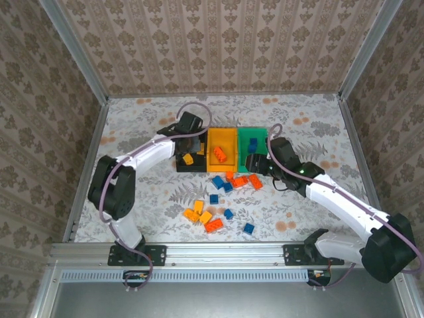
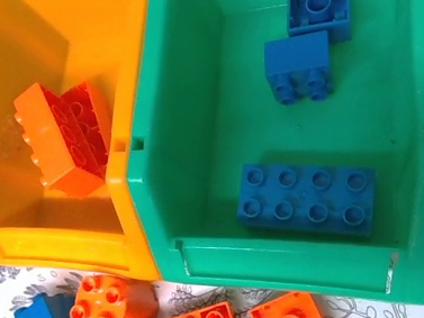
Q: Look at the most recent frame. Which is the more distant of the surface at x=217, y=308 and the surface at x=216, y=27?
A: the surface at x=216, y=27
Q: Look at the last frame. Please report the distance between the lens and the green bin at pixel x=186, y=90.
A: 22.4 cm
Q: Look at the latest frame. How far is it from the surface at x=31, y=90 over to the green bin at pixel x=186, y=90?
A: 9.4 cm
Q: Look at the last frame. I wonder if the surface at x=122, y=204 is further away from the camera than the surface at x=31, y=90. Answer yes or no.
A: no
